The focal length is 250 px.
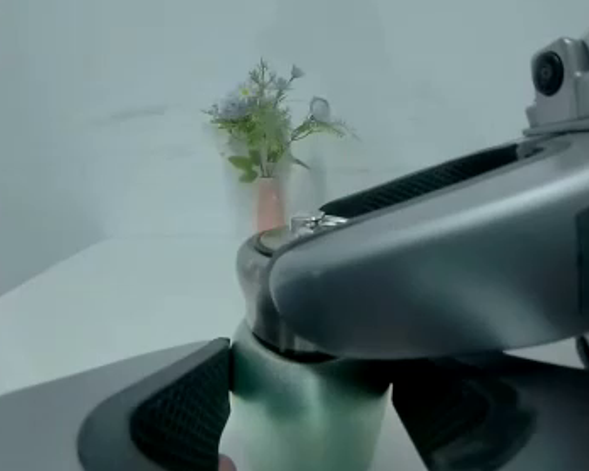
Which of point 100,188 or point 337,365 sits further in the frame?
point 100,188

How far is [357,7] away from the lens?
1.419ft

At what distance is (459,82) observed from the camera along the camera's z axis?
48.2 centimetres

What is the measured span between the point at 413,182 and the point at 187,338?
0.265 meters

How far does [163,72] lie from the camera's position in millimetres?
454

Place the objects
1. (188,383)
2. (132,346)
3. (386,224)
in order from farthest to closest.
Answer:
1. (132,346)
2. (188,383)
3. (386,224)

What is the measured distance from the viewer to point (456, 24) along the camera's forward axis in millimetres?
441

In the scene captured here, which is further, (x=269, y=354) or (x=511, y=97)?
(x=511, y=97)

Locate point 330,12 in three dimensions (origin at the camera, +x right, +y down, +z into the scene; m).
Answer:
(0.076, -0.481, 0.435)

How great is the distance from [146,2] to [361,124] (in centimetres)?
57.5

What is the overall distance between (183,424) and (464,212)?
0.334 feet

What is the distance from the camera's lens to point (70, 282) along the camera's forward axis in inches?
13.57

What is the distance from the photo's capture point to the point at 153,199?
52.9 cm

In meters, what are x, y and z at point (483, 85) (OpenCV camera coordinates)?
(0.471, -0.368, 0.483)

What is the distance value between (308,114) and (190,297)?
352 millimetres

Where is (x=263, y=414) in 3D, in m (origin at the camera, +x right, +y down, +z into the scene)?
(-0.014, 0.079, 0.101)

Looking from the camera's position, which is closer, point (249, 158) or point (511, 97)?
point (249, 158)

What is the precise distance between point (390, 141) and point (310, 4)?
0.354m

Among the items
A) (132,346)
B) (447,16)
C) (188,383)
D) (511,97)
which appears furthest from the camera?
(511,97)

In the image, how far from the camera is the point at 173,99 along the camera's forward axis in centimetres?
47.2

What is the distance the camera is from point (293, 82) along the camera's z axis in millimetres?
476

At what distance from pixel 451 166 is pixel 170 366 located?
134mm

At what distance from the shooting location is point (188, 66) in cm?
45.5
